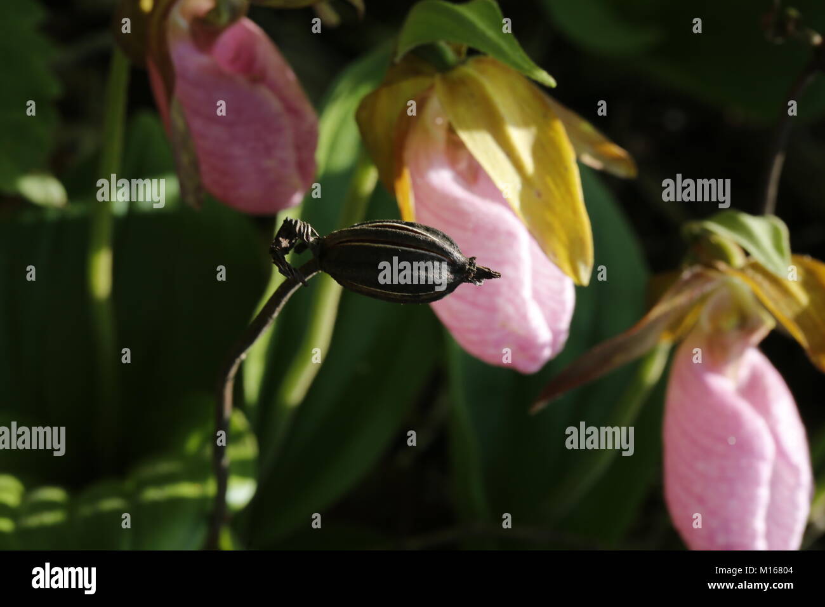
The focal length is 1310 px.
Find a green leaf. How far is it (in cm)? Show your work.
Pixel: (316, 210)
Edges: (250, 418), (382, 44)
Apparent size = √((382 − 250)² + (418 − 44)²) = 397 px
Physical size ≈ 9.4 cm
Depth = focal length × physical size / apparent size = 1310 × 9.4 / 397 = 31.0 cm
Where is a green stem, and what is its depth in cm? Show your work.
Pixel: (104, 258)
Edges: (101, 460), (117, 47)
Apparent size = √((117 − 101)² + (460 − 47)²) = 413 px
Physical size ≈ 9.0 cm
Depth = focal length × physical size / apparent size = 1310 × 9.0 / 413 = 28.5 cm
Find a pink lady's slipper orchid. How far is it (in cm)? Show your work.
Pixel: (494, 194)
Edges: (412, 55), (555, 353)
Apparent size = √((555 − 412)² + (353 − 55)²) = 331 px
Physical size ≈ 6.4 cm
Depth = focal length × physical size / apparent size = 1310 × 6.4 / 331 = 25.3 cm
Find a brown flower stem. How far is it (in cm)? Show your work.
Pixel: (230, 388)
Edges: (205, 546), (304, 264)
Apparent size = √((304 − 205)² + (546 − 264)²) = 299 px
Physical size ≈ 5.2 cm
Depth = focal length × physical size / apparent size = 1310 × 5.2 / 299 = 22.8 cm
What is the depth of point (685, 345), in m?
0.29
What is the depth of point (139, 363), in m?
0.32
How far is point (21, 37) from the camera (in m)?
0.32
